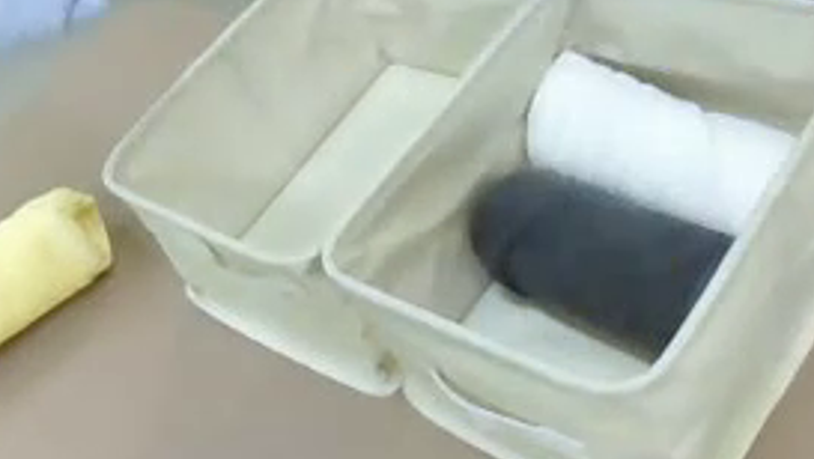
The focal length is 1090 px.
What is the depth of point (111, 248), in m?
0.89
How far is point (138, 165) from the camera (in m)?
0.74
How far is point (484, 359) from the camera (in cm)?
52.7
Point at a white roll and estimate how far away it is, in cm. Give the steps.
Pixel: (606, 129)
Endpoints: (635, 199), (673, 99)
Span in the image = √((673 - 635)² + (199 - 99)²) = 107 px
Actual span ≈ 6.9 cm
Depth = focal length × actual span / span in the image = 1090 × 6.9 / 107 = 70.3 cm
